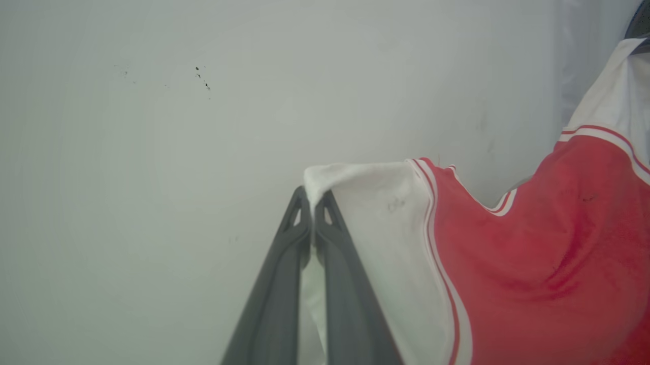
(1) Estimate the depth separation of point x=220, y=246 relative to the spot @ x=177, y=127.
Solution: ~7.0 cm
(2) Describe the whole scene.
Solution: A dark gripper reaches up from the bottom of the photo and has its tips at the edge of a red and white piece of fabric that looks like a garment. The fabric has striped trim and extends to the right side. Behind it is a plain pale surface with a few small dark marks.
(3) What's the camera depth reading for point x=223, y=252?
Solution: ~44.4 cm
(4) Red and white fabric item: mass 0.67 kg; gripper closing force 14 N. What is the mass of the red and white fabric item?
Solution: 0.67 kg
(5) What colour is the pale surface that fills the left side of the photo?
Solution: It is a pale greenish grey.
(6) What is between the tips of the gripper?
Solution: A white part of the fabric item is between the gripper's tips.
(7) Determine whether point x=206, y=172 is located at a distance greater than 30 cm from the camera.
Solution: yep
(8) What's the range from the camera to point x=254, y=136?
Solution: ~42.0 cm
